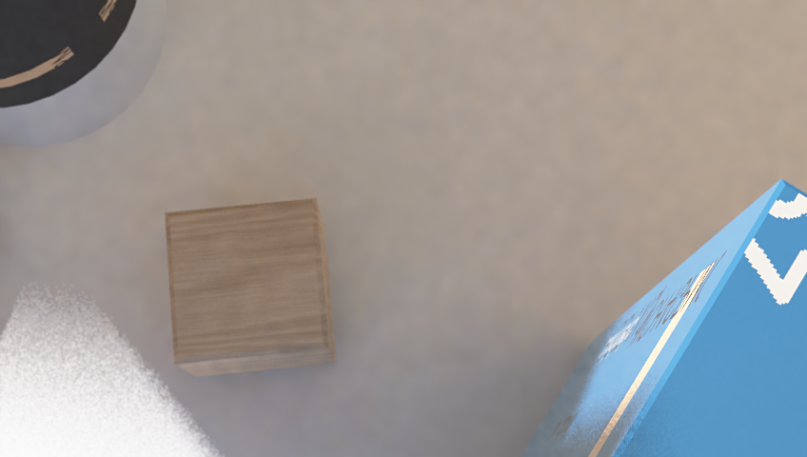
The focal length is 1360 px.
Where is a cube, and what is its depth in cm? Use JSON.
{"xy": [249, 288], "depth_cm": 34.7}
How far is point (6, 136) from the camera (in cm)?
38.5
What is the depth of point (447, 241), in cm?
39.0
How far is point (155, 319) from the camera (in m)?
0.385
